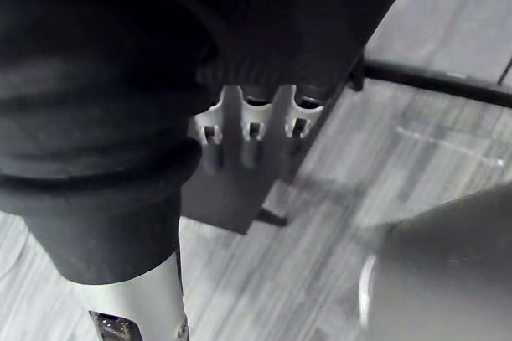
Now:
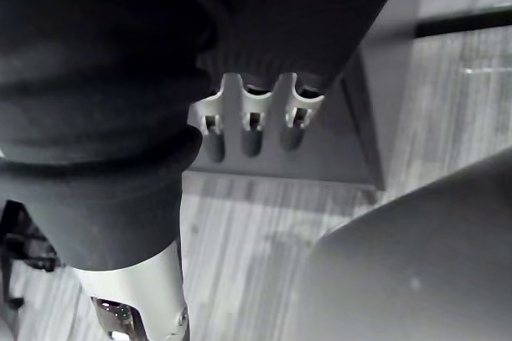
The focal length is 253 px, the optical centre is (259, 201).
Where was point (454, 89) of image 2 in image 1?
[383, 144]
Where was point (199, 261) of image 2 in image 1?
hidden
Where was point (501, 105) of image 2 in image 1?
[412, 175]
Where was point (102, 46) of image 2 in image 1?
on the gripper
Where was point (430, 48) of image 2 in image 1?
[382, 94]
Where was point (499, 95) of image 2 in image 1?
[416, 164]
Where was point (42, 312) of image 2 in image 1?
[1, 229]
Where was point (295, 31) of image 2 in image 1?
on the gripper
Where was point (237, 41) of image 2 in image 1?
on the gripper
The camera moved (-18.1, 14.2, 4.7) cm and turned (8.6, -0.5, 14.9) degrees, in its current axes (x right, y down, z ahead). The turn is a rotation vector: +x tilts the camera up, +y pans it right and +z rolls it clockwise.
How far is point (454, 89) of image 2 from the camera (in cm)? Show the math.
Same point in image 1: (383, 144)
Lens distortion: small
Corrected for the turn = (383, 144) rotated by (-8.6, 0.5, -14.9) degrees = (368, 153)
Disparity in x = 368 - 454 = -86 px
Pixels from centre = 368 - 259 = 109 px
Depth = (focal length * move right - pixels from centre * move ahead) / disparity = (253 * (-18.1) - 109 * 4.7) / (-86) = (-4579.3 - 512.3) / (-86) = -5091.6 / (-86) = 59.2 cm
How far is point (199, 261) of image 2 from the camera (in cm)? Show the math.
Same point in image 1: hidden, so can't triangulate
Depth by eye ≈ 81.6 cm
